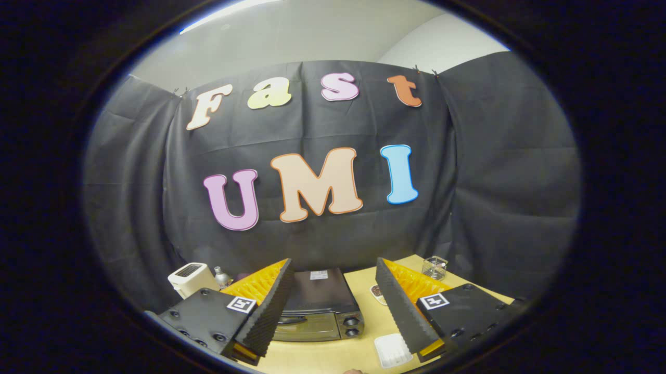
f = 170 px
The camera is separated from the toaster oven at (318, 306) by 28 centimeters.
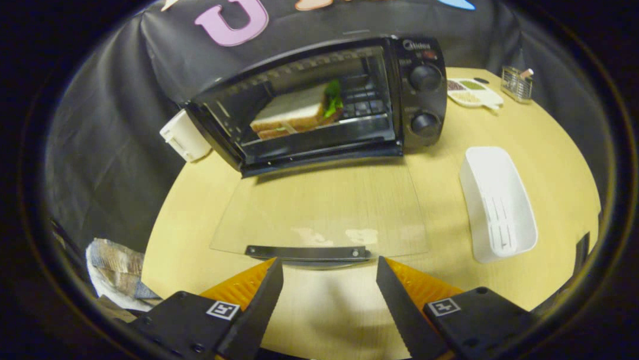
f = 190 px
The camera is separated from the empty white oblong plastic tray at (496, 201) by 13 centimeters.
